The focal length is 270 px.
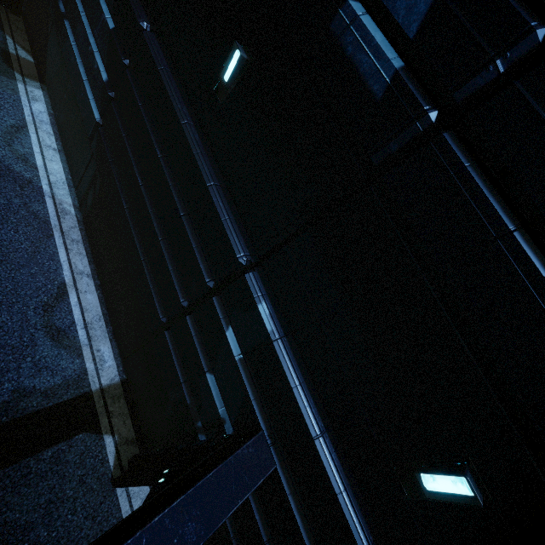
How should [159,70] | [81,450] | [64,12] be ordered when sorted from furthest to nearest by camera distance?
[64,12] → [81,450] → [159,70]

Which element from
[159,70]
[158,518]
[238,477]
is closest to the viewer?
[158,518]

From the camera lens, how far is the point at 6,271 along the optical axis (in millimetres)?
7086

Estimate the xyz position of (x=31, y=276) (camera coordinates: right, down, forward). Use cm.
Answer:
(-656, 10, 743)

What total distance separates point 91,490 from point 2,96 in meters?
12.4

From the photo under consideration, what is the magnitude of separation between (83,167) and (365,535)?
1143cm

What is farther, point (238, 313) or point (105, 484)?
point (105, 484)

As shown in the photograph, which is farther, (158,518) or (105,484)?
(105,484)

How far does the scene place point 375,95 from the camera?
3164 millimetres

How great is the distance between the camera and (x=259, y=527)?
185 inches

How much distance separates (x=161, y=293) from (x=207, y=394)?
2410 mm

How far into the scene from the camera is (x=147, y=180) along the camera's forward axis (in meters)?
6.19

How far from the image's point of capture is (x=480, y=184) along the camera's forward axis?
8.68ft

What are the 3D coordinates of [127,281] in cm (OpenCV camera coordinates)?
(-399, 25, 750)

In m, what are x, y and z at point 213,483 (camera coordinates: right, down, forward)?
(-0.77, 2.75, 3.55)

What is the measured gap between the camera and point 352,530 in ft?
12.0

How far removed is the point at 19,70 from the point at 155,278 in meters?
10.9

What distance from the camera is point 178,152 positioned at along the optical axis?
5.46 meters

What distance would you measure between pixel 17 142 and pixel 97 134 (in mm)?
3624

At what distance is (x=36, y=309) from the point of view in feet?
23.5

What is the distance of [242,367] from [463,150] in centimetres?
431

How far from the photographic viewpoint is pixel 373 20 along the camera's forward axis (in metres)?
3.33

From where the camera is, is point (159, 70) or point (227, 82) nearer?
point (227, 82)
